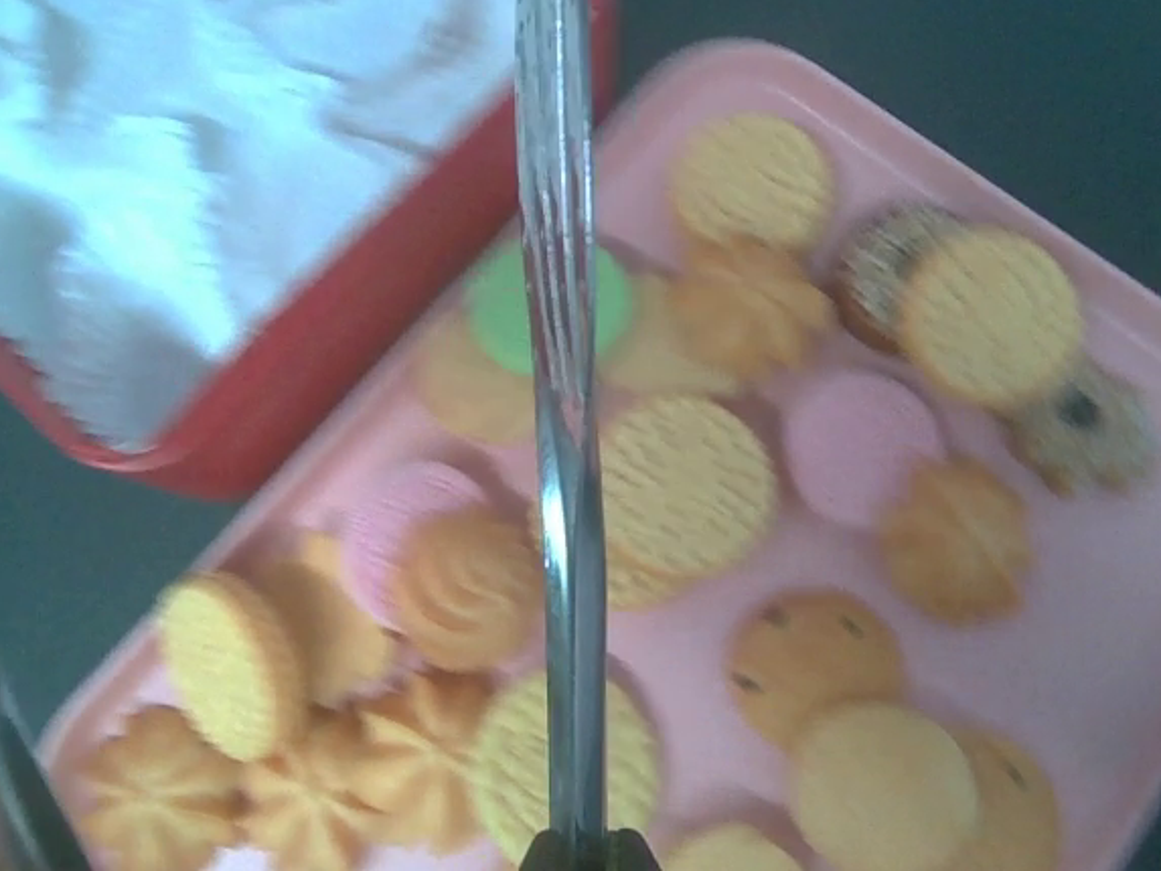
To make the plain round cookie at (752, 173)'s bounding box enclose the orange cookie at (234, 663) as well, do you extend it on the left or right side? Left
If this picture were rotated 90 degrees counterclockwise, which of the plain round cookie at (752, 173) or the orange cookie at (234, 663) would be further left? The plain round cookie
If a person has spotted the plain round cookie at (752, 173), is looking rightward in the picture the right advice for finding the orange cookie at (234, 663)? No
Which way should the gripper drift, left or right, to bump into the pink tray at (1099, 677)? Right
